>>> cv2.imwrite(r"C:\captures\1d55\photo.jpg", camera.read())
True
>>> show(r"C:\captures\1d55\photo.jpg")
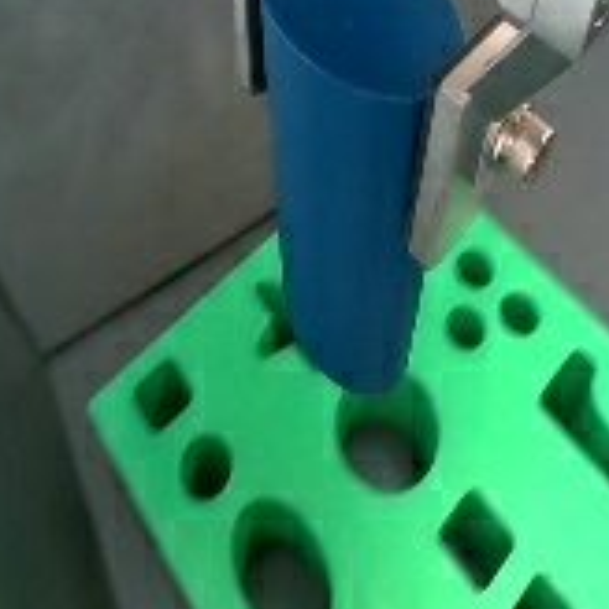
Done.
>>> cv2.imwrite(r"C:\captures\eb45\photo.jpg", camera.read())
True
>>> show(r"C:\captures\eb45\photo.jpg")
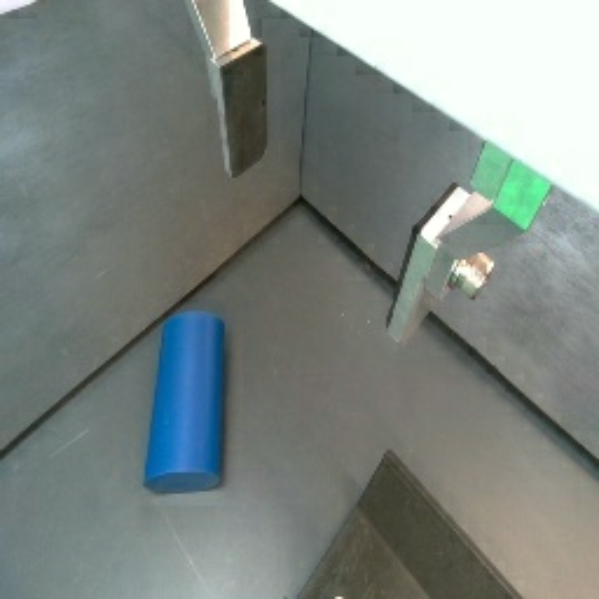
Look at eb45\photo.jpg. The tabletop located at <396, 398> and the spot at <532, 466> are 10.8 centimeters apart.
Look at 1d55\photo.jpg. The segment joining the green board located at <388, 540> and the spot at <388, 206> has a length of 17.1 centimeters.
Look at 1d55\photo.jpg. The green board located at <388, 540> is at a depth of 27.3 centimeters.
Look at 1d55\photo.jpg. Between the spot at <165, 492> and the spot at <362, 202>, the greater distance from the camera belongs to the spot at <165, 492>.
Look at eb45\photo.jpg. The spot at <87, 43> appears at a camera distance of 29.5 centimeters.
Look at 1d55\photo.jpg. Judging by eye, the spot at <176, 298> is 39.4 centimeters from the camera.
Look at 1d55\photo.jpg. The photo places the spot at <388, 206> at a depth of 13.5 centimeters.
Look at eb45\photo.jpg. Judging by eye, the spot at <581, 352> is 28.0 centimeters from the camera.
